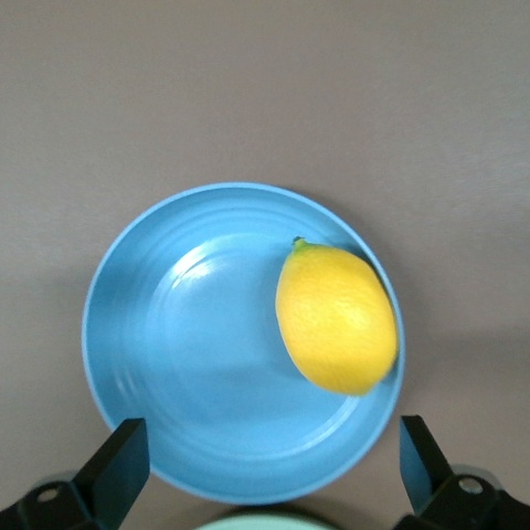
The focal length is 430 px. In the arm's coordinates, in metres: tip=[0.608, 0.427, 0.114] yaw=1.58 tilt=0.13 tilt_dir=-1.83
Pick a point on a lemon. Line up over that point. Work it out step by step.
Lemon: at (336, 320)
Spot straight below the gripper: (294, 374)
Error right in the picture ~ 0.021 m
Error up in the picture ~ 0.030 m
Picture right, in the arm's axes = (cos(yaw), sin(yaw)) = (cos(1.58), sin(1.58)) = (-0.009, 1.000)
Picture up, in the arm's axes = (-sin(yaw), cos(yaw)) = (-1.000, -0.009)
Move = error right * picture right + error up * picture up = 0.021 * (-0.009, 1.000) + 0.030 * (-1.000, -0.009) = (-0.030, 0.021) m
New position = tip + move = (0.608, 0.427) + (-0.030, 0.021) = (0.578, 0.448) m
Length of the move = sqrt((-0.030)**2 + 0.021**2) = 0.037 m
Already lined up (within 0.02 m)? 0.037 >= 0.02, so no
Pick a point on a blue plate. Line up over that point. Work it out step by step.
Blue plate: at (180, 353)
Spot straight below the gripper: (294, 374)
Error right in the picture ~ -0.078 m
Error up in the picture ~ -0.002 m
Picture right, in the arm's axes = (cos(yaw), sin(yaw)) = (cos(1.58), sin(1.58)) = (-0.009, 1.000)
Picture up, in the arm's axes = (-sin(yaw), cos(yaw)) = (-1.000, -0.009)
Move = error right * picture right + error up * picture up = -0.078 * (-0.009, 1.000) + (-0.002) * (-1.000, -0.009) = (0.003, -0.078) m
New position = tip + move = (0.608, 0.427) + (0.003, -0.078) = (0.611, 0.349) m
Length of the move = sqrt(0.003**2 + (-0.078)**2) = 0.078 m
Already lined up (within 0.02 m)? 0.078 >= 0.02, so no
